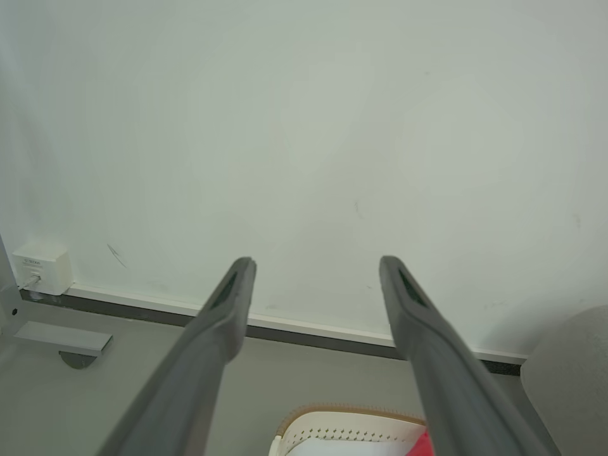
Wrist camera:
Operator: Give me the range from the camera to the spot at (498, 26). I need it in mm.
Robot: Roughly 452 millimetres.
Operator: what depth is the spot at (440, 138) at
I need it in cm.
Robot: Roughly 52.7 centimetres.
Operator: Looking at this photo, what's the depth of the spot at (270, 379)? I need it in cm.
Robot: Roughly 65.1 centimetres.
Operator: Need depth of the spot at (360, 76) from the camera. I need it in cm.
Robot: Roughly 49.1 centimetres.
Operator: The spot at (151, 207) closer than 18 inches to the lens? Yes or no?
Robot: No.
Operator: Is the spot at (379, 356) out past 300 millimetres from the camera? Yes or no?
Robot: Yes.
